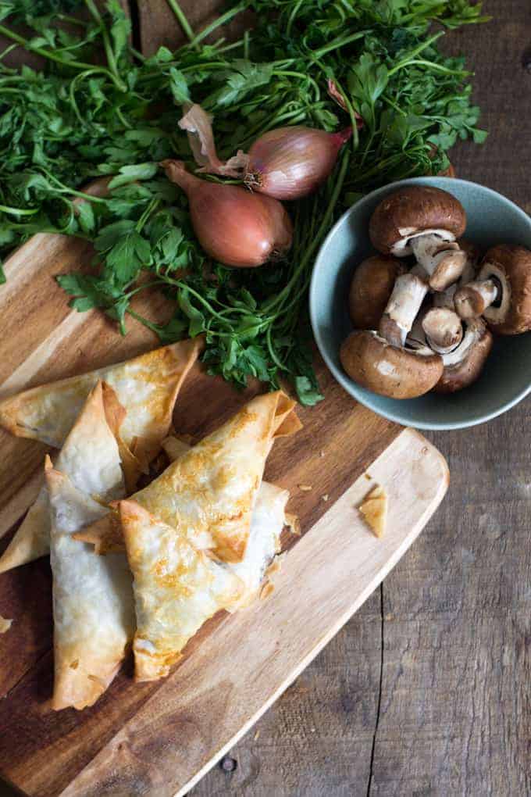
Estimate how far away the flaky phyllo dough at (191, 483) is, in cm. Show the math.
Edges: (95, 548), (292, 399)
Actual span ≈ 13.7 cm
Span in the image = √((292 - 95)² + (548 - 399)²) = 247 px
Focal length ≈ 1830 px
Depth = focal length × actual span / span in the image = 1830 × 13.7 / 247 = 101.5 cm
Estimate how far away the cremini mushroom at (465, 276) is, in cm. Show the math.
Edges: (472, 242), (440, 306)
Actual span ≈ 4.0 cm
Span in the image = √((472 - 440)² + (306 - 242)²) = 72 px
Depth = focal length × actual span / span in the image = 1830 × 4.0 / 72 = 101.7 cm
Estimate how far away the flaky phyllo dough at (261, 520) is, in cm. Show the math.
Edges: (170, 436), (251, 602)
Actual span ≈ 10.5 cm
Span in the image = √((251 - 170)² + (602 - 436)²) = 185 px
Depth = focal length × actual span / span in the image = 1830 × 10.5 / 185 = 103.9 cm
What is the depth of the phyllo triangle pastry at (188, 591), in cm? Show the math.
Edges: (130, 500), (149, 682)
Actual span ≈ 10.1 cm
Span in the image = √((149 - 130)² + (682 - 500)²) = 183 px
Depth = focal length × actual span / span in the image = 1830 × 10.1 / 183 = 101.0 cm
